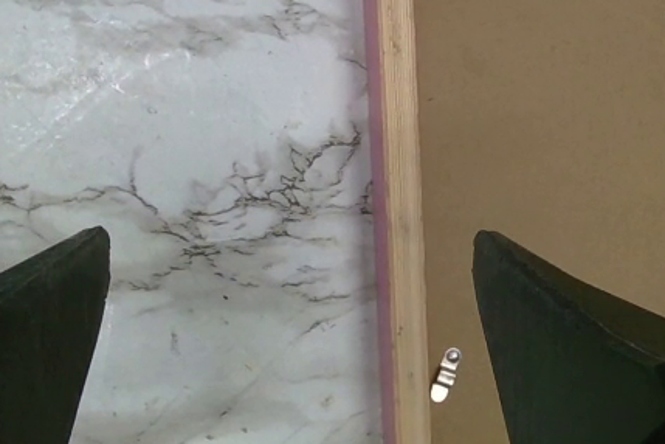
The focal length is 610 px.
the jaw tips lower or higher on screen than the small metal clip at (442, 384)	Higher.
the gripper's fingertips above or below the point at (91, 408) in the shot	Above.
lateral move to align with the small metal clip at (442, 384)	62 millimeters right.
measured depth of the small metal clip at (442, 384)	268 millimeters.
